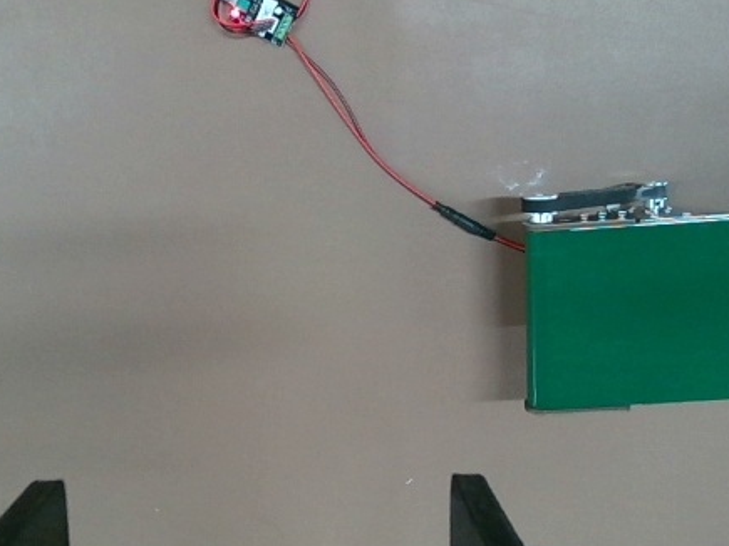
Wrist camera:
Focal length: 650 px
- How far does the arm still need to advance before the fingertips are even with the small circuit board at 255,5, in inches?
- I'd say 15.2 inches.
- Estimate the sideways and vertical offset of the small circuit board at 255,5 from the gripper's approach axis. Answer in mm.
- You'd move 30 millimetres left and 226 millimetres up.
